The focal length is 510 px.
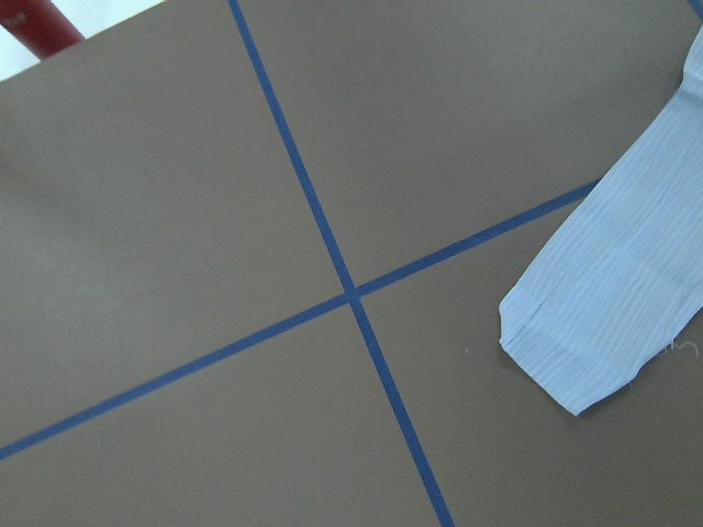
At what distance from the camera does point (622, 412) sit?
404mm

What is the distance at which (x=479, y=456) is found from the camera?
1.349ft

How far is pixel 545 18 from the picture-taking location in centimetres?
50.0

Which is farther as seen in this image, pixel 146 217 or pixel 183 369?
pixel 146 217

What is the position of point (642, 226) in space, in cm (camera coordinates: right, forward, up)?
(24.6, 43.4, 3.4)

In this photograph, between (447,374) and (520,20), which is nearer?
(447,374)

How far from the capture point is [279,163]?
50.7 centimetres

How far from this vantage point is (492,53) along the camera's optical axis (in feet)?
1.641

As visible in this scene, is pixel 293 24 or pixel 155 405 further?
pixel 293 24

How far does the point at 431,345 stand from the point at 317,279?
11.8 centimetres

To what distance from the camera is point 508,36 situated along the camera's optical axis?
0.502 meters

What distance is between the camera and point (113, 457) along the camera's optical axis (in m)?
0.458

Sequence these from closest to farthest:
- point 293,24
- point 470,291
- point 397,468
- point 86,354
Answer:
1. point 397,468
2. point 470,291
3. point 86,354
4. point 293,24

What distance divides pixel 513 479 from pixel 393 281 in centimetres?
18.7

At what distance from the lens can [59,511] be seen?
45.3cm

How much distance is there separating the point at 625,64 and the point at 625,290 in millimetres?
217

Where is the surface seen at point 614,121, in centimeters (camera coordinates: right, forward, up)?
(23.8, 46.3, 13.2)

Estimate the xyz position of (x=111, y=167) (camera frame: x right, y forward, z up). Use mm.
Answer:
(-253, 537, 104)

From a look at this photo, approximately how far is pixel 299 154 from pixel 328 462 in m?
0.289

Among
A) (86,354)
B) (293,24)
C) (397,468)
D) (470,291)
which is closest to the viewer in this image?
(397,468)

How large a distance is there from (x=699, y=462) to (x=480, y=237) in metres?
0.241

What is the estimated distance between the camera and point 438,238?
462mm

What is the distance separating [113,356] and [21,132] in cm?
28.9
